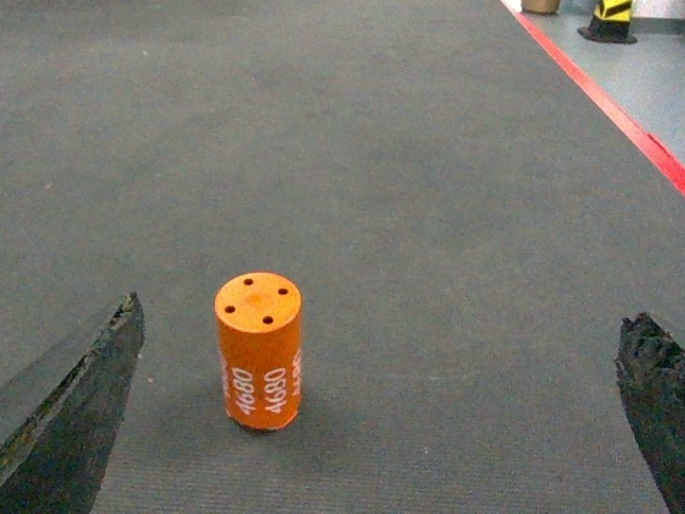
> Give me the longest visible dimension of the orange cap near <257, 308>. In cm, please.
8.7
> How far is the orange cap near <257, 308> from me, looking through this camera? In cm, please.
29.8
> Jaw opening for the orange cap near <257, 308>? In cm, please.
4.2
